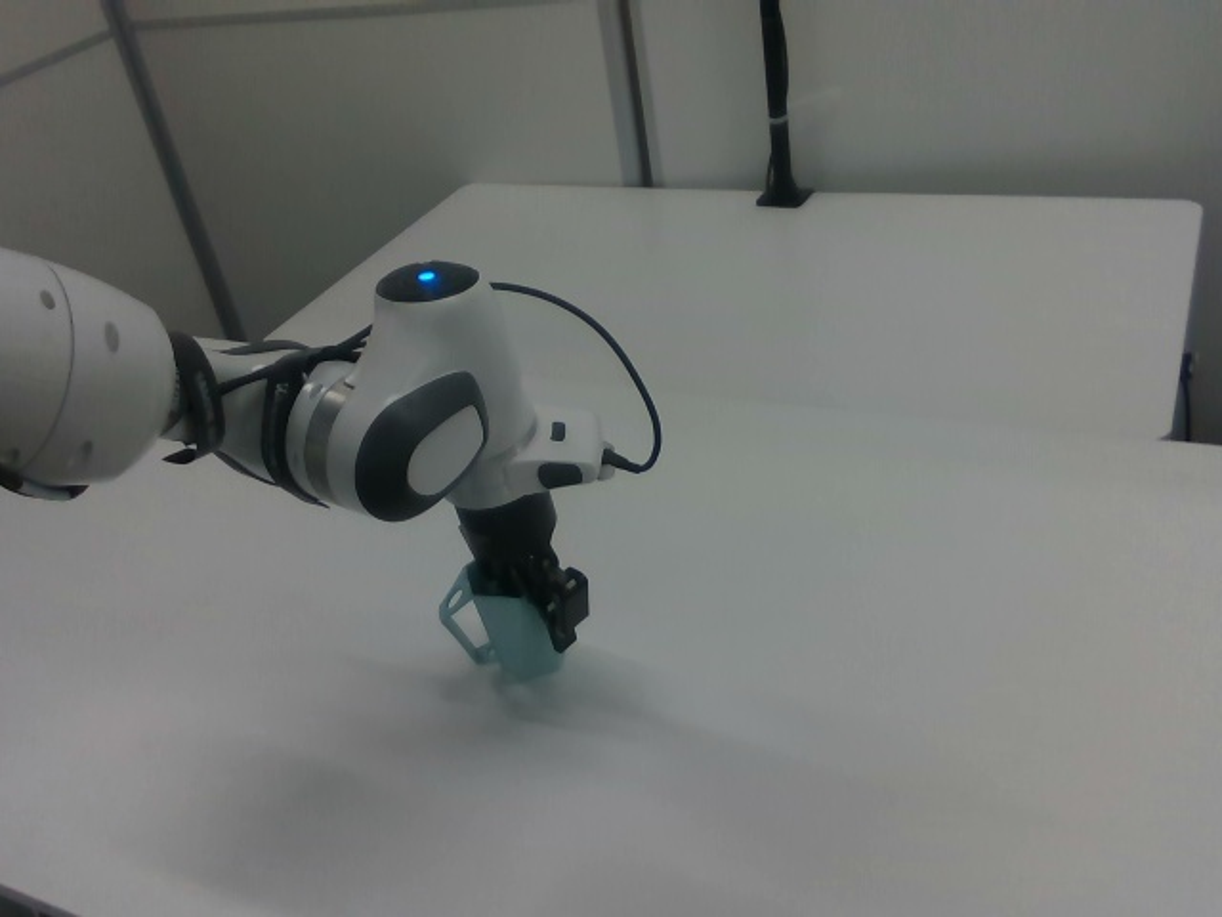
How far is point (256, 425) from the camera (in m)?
0.761
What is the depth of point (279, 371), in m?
0.771
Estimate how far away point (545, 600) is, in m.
0.933
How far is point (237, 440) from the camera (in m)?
0.768
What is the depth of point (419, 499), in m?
0.743
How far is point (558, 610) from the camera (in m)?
0.908
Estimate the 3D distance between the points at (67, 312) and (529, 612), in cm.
55.3
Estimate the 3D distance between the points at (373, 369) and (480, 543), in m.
0.198
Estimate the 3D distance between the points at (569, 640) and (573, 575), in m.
0.094
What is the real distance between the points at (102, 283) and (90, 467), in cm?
8.9
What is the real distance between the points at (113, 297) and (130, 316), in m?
0.012
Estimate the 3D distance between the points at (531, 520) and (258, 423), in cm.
21.8
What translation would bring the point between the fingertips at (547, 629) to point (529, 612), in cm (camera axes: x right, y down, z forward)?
-1.6, -1.3, 1.4
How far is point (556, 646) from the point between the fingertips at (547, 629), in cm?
3.3
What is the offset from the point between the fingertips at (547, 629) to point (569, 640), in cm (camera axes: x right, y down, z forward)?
2.1, 0.5, -3.0
